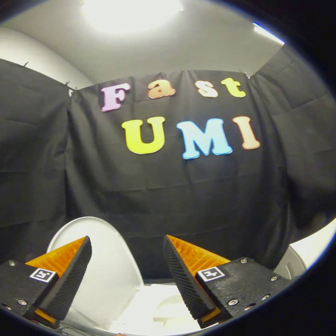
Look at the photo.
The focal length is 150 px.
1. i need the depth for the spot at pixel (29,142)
71.2 cm.
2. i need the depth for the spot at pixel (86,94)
124.8 cm.
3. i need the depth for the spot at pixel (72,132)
112.2 cm.
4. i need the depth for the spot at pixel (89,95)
125.8 cm.
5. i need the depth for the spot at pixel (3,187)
46.5 cm.
